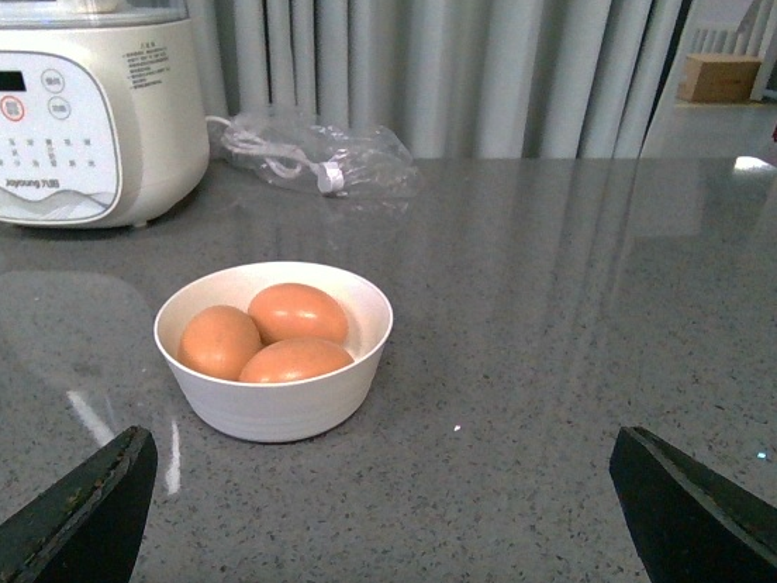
Robot self-check: advance 3 inches in gripper direction; still short of the bowl @ [279, 402]? Write 1 for yes and 0 for no.

1

In this wrist-cam shot, is the bowl @ [279, 402] on the left or the right side of the fingers?

left

